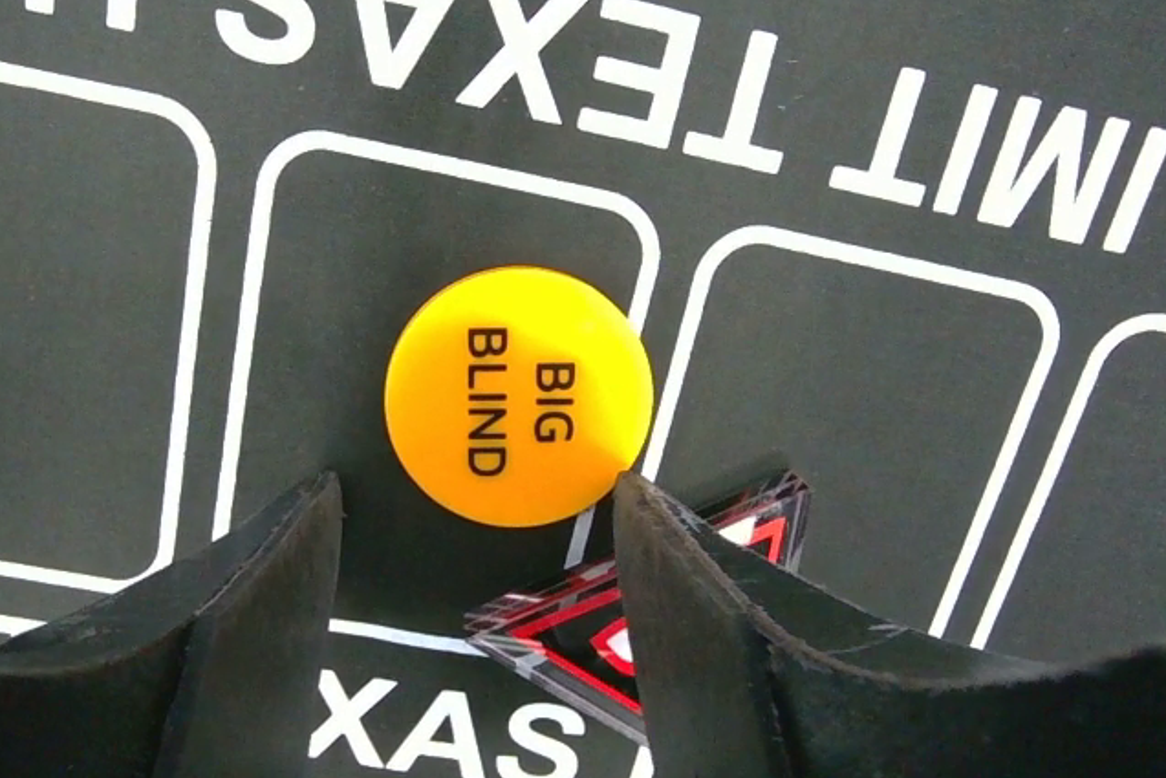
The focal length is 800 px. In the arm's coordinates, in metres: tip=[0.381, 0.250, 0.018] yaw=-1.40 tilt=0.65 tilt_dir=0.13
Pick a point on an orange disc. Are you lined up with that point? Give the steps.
Orange disc: at (517, 398)
Where the gripper would land if lowered vertically: (472, 524)
Error right in the image ≈ 0.008 m
Error up in the image ≈ 0.027 m
Image right, in the arm's axes = (cos(yaw), sin(yaw)) = (cos(-1.40), sin(-1.40)) = (0.170, -0.985)
Image up, in the arm's axes = (-sin(yaw), cos(yaw)) = (0.985, 0.170)
Move = error right × image right + error up × image up = 0.008 × (0.170, -0.985) + 0.027 × (0.985, 0.170) = (0.028, -0.003) m
Target = tip + move = (0.381, 0.250) + (0.028, -0.003) = (0.409, 0.247) m
Length of the move = √(0.028² + (-0.003)²) = 0.028 m
Lined up (within 0.02 m)? 0.028 ≥ 0.02, so no
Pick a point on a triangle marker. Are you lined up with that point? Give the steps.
Triangle marker: at (573, 625)
Where the gripper would land if lowered vertically: (472, 524)
Error right in the image ≈ 0.018 m
Error up in the image ≈ -0.017 m
Image right, in the arm's axes = (cos(yaw), sin(yaw)) = (cos(-1.40), sin(-1.40)) = (0.170, -0.985)
Image up, in the arm's axes = (-sin(yaw), cos(yaw)) = (0.985, 0.170)
Move = error right × image right + error up × image up = 0.018 × (0.170, -0.985) + (-0.017) × (0.985, 0.170) = (-0.014, -0.021) m
Target = tip + move = (0.381, 0.250) + (-0.014, -0.021) = (0.367, 0.229) m
Length of the move = √((-0.014)² + (-0.021)²) = 0.025 m
Lined up (within 0.02 m)? 0.025 ≥ 0.02, so no
